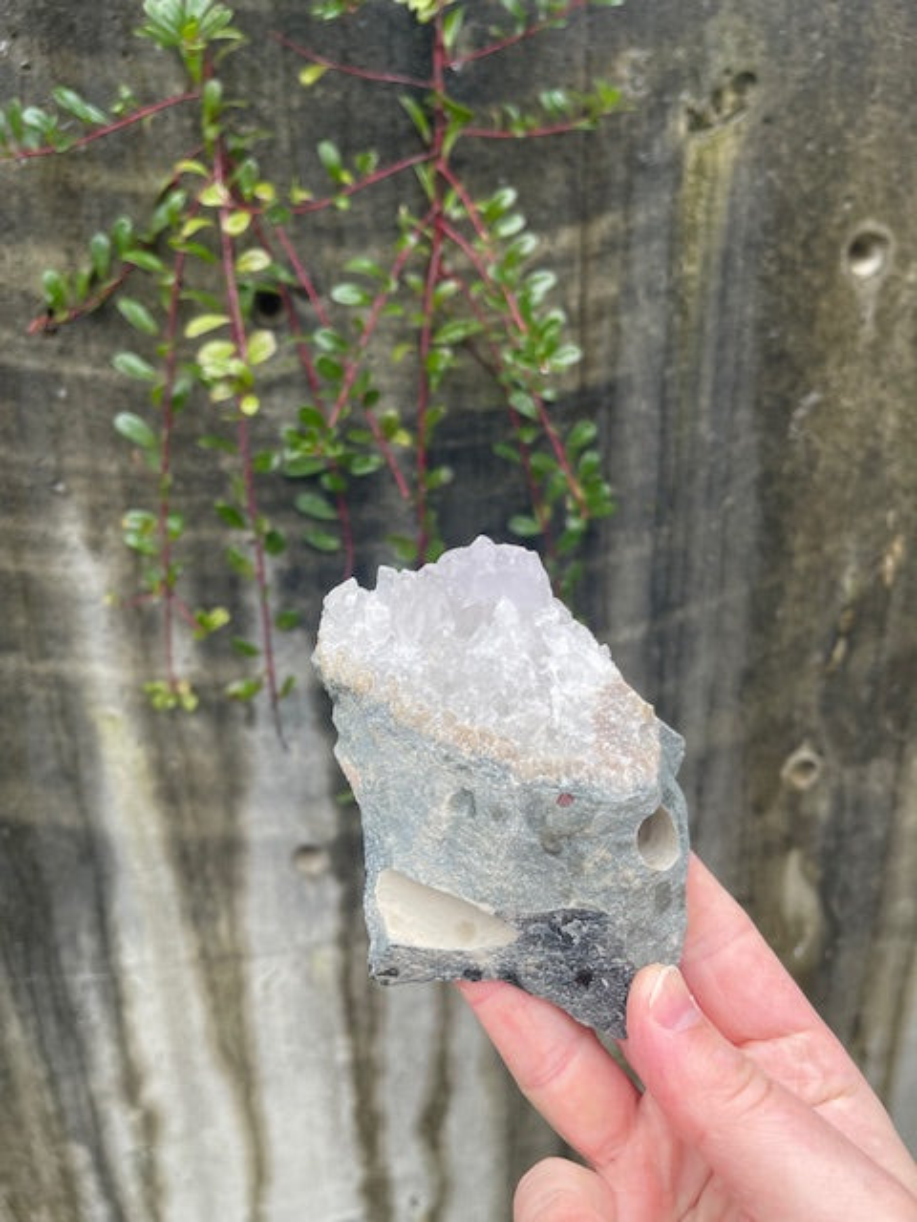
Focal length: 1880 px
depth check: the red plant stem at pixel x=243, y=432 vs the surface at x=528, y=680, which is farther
red plant stem at pixel x=243, y=432
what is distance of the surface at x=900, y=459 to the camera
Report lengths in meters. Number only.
0.953
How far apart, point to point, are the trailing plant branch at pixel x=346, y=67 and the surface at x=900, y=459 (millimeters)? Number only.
340
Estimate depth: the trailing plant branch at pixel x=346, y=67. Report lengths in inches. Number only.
33.0
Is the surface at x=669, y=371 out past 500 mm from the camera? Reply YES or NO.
YES.
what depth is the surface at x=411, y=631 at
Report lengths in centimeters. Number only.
75.2
